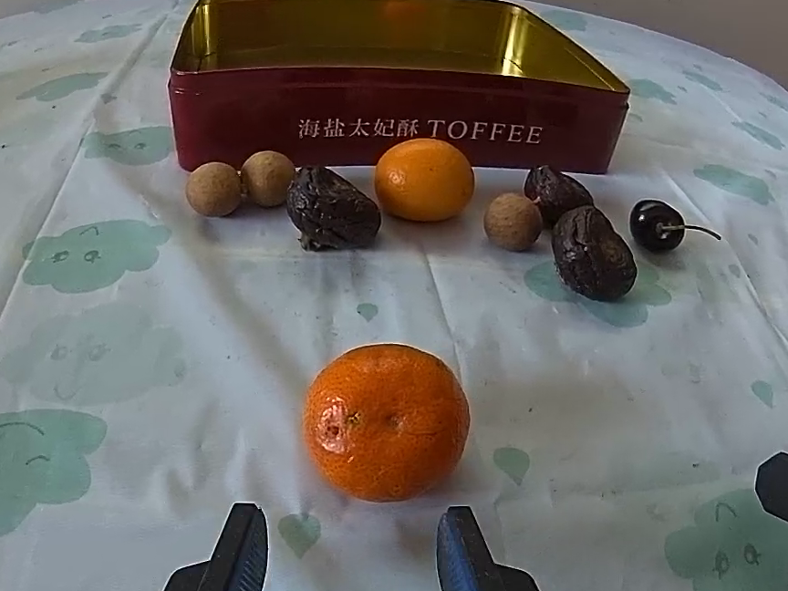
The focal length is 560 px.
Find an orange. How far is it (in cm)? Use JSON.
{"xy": [383, 425], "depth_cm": 13.3}
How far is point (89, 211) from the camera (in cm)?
22.9
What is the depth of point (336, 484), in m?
0.15
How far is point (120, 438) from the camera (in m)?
0.16
